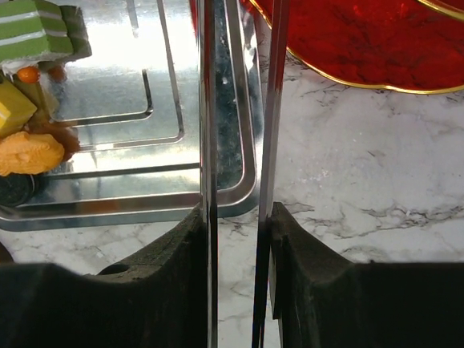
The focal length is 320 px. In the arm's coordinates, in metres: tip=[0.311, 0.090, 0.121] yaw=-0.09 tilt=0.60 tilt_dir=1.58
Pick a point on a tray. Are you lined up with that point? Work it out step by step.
Tray: at (128, 98)
Going straight down, the gripper lands at: (251, 154)
Error right in the image ≈ -0.094 m
Error up in the image ≈ 0.043 m
Image right, in the arm's axes = (cos(yaw), sin(yaw)) = (cos(-0.09), sin(-0.09)) = (0.996, -0.090)
Image up, in the arm's axes = (-sin(yaw), cos(yaw)) = (0.090, 0.996)
Move = error right × image right + error up × image up = -0.094 × (0.996, -0.090) + 0.043 × (0.090, 0.996) = (-0.090, 0.051) m
New position = tip + move = (0.311, 0.090) + (-0.090, 0.051) = (0.221, 0.141) m
Length of the move = √((-0.090)² + 0.051²) = 0.103 m
Lined up (within 0.02 m)? 0.103 ≥ 0.02, so no
